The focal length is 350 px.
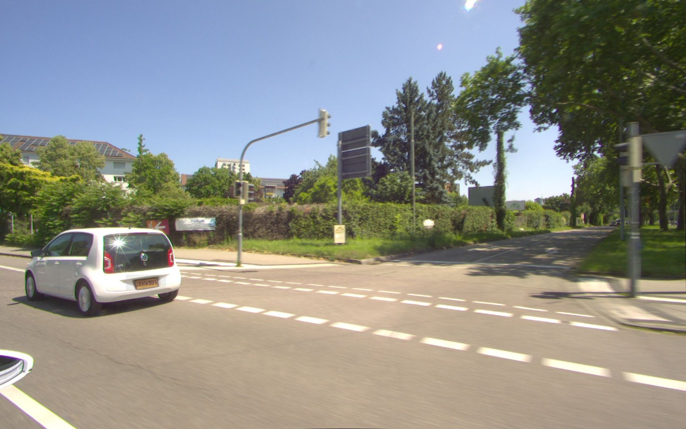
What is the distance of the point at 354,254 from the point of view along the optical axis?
15114mm

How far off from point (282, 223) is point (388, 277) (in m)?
11.3

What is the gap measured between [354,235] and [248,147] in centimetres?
1044

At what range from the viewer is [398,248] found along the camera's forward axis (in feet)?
54.6

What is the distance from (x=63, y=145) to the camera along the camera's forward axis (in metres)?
53.7

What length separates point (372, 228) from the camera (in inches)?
917

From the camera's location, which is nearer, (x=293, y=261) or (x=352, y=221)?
(x=293, y=261)

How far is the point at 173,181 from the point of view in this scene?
66.9 meters

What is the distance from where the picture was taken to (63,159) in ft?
169

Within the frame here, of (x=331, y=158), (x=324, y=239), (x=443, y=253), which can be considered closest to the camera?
(x=443, y=253)

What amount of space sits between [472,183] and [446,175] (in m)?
6.32

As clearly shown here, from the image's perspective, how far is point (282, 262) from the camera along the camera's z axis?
1442 centimetres

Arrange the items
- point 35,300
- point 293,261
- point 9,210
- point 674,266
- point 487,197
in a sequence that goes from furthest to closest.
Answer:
point 487,197, point 9,210, point 293,261, point 674,266, point 35,300

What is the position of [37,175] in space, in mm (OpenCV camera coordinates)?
(-24588, -3538, 28169)

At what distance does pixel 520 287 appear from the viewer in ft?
28.2

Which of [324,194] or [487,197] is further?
[487,197]

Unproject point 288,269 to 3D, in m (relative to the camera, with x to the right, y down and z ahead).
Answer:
(-2.01, 1.70, 12.96)

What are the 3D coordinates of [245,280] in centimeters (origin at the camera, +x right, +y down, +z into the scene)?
(-282, 163, 1005)

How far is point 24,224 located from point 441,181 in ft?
118

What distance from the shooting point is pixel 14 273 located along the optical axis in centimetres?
1138

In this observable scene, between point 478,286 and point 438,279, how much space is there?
5.25 ft

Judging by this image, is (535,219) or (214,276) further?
(535,219)

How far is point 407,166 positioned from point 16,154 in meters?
59.1
